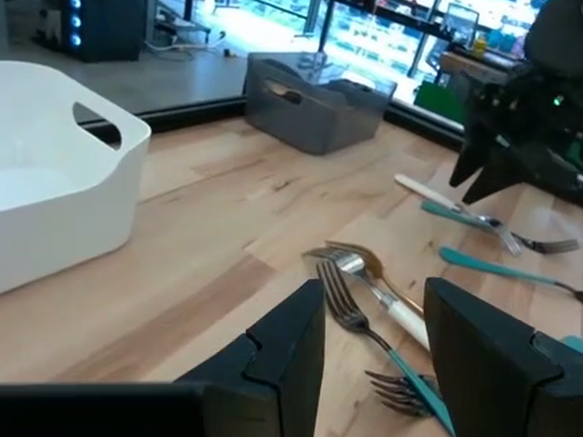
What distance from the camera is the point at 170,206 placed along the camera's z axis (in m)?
0.36

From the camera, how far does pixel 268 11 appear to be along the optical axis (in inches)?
171.88

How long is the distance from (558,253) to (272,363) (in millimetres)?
487

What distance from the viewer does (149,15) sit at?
3298mm

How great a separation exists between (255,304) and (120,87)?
113.37 inches

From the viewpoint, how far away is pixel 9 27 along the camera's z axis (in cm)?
317.2

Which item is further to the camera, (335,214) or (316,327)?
(335,214)

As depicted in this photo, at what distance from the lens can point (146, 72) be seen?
318.7 cm

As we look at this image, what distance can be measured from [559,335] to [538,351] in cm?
32.4

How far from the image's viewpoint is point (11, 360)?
220mm

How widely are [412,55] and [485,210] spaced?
3.61 metres

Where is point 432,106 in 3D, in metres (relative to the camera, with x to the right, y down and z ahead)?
(0.621, -0.492, 1.847)

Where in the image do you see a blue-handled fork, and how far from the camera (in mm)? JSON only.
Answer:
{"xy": [425, 393], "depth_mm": 246}

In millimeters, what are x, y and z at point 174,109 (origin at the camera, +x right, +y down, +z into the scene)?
(-128, -121, 494)

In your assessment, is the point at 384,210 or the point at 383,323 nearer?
the point at 383,323

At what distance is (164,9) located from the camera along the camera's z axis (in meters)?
3.97

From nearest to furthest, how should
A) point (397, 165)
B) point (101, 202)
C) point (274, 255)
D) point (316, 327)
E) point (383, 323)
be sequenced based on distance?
point (316, 327) < point (101, 202) < point (383, 323) < point (274, 255) < point (397, 165)

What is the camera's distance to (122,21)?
10.266ft
